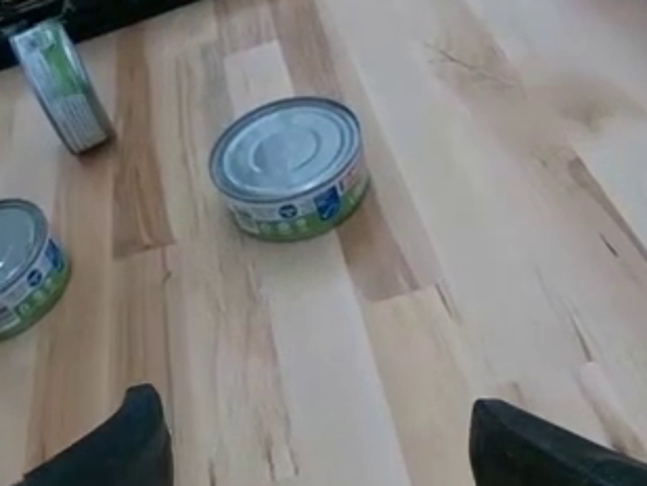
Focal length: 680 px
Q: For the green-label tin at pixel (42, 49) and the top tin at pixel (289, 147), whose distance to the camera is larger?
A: the green-label tin
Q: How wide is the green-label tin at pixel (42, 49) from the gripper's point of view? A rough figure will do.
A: 4 cm
